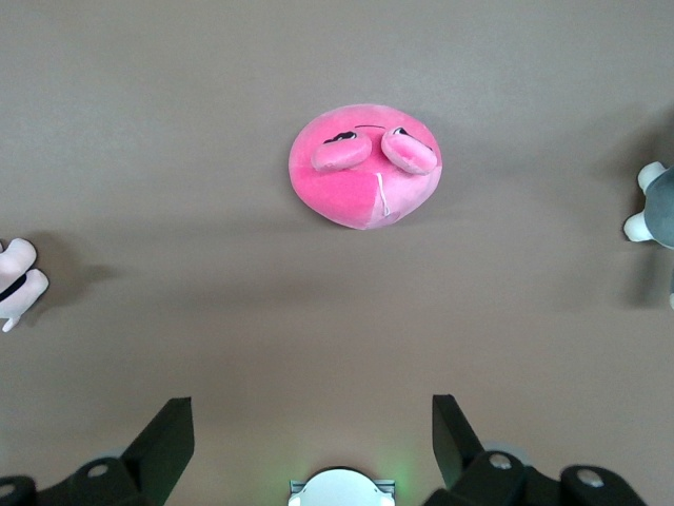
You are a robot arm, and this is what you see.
[request] What's the remaining forward stroke to the pink toy located at 365,162 in metres? Roughly is fine.
[reply] 0.28
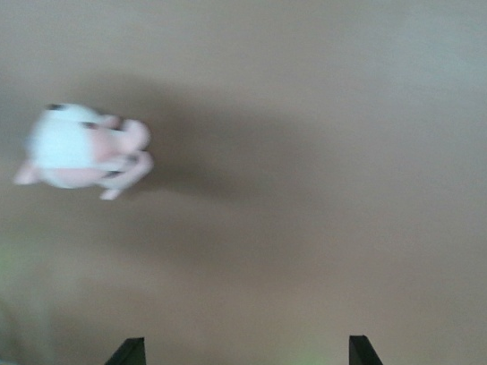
[request] What's the remaining forward stroke to the toy in metres? Roughly is fine.
[reply] 0.31
